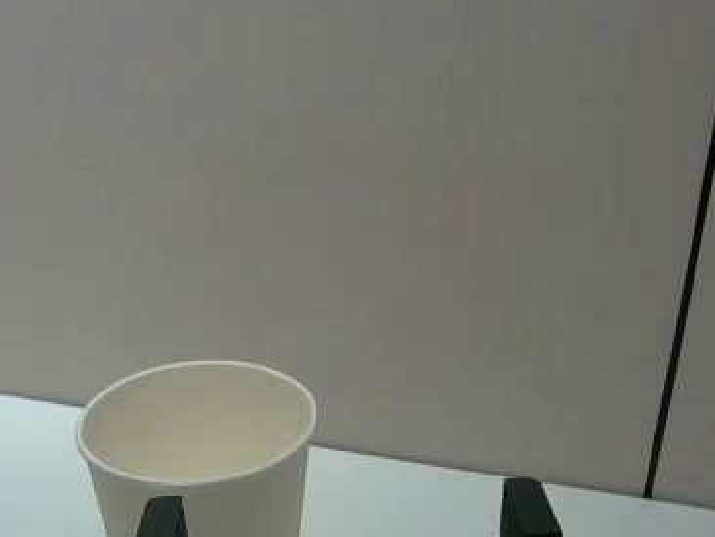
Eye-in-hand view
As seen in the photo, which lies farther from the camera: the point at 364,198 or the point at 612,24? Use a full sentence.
Between the point at 364,198 and the point at 612,24, the object deeper in the scene is the point at 364,198.
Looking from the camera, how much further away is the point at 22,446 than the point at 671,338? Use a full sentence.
Taking the point at 671,338 as the reference, the point at 22,446 is farther away by 0.064 m.
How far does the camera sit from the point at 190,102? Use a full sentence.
As far as I can tell, the point at 190,102 is 0.408 m from the camera.
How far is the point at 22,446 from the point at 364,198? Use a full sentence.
The 3D distance between the point at 22,446 and the point at 364,198 comes to 0.257 m.
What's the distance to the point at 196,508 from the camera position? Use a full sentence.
Seen from the camera, the point at 196,508 lies at a depth of 0.248 m.
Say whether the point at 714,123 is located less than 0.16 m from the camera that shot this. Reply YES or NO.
NO.
